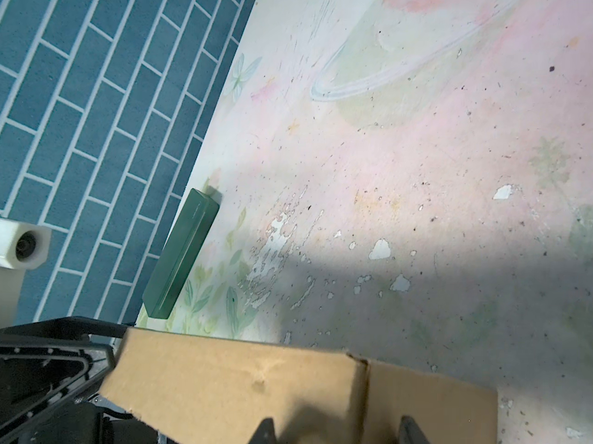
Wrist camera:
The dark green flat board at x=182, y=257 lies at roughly 50.7 centimetres from the camera.
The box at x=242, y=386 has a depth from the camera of 11.6 centimetres.
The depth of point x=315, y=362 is 9.5 centimetres.
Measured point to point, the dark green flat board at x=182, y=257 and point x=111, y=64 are 35.7 centimetres apart.
